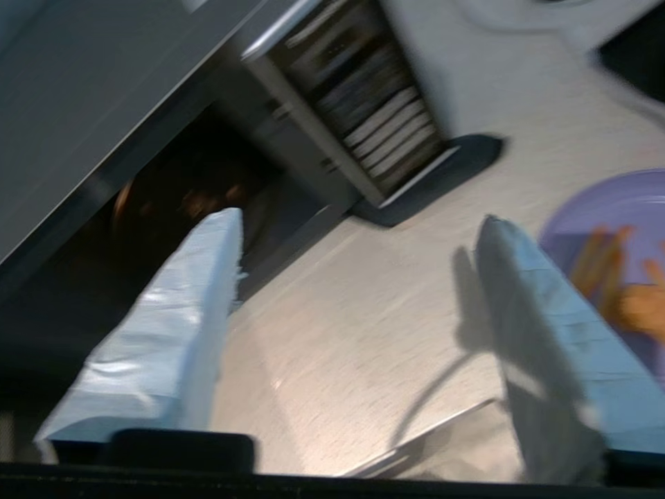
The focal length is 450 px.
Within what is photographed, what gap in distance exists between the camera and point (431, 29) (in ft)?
1.981

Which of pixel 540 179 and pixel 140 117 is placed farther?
pixel 540 179

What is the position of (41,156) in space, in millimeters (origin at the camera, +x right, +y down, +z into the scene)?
(-262, -83, 390)

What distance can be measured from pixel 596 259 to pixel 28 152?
1.780 feet

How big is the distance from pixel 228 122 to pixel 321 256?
229 millimetres

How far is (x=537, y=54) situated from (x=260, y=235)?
1.276 feet

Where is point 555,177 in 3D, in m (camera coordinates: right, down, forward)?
(0.231, -0.075, 0.469)

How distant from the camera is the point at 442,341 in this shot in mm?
464

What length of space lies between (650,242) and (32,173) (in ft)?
1.837

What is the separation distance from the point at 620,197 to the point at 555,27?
230 millimetres

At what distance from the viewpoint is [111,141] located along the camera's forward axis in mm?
344

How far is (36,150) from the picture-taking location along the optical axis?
15.77 inches

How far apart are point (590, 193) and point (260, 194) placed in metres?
0.359

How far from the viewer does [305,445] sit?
490 millimetres

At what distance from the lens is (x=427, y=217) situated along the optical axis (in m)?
0.518

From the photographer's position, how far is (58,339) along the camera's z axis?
45.1cm

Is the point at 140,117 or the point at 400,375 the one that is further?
the point at 400,375

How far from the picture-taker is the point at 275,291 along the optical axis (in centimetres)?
57.7

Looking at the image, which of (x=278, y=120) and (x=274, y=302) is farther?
(x=274, y=302)

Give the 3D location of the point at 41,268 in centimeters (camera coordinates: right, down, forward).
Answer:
(-25.1, 1.6, 37.3)

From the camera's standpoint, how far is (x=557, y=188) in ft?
1.523
